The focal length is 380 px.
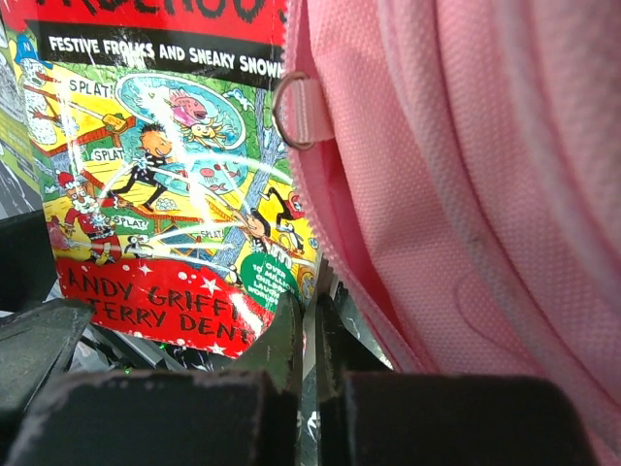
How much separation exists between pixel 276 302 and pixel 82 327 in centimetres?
7.6

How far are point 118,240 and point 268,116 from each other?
86 mm

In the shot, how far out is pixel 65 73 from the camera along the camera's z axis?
0.121 metres

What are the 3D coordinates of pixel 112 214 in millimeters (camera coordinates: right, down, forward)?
(-78, -9, 146)

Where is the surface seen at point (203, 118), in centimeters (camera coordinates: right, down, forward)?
(-3.4, -3.6, 11.4)

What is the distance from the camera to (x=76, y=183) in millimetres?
142

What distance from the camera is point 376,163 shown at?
0.082m

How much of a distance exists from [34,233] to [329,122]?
0.161 metres

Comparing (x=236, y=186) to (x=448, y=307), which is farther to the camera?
(x=236, y=186)

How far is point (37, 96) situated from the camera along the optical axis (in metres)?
0.129

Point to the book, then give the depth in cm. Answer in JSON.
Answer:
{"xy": [165, 175], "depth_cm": 13.1}

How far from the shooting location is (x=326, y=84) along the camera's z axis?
0.271 ft

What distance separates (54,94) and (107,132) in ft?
0.068

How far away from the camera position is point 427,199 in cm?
8.0

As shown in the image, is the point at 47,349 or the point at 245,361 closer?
the point at 245,361

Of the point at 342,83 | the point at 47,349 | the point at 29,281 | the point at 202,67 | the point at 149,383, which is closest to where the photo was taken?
the point at 149,383

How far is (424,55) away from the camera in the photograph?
67 millimetres

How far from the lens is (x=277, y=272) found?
0.434 feet
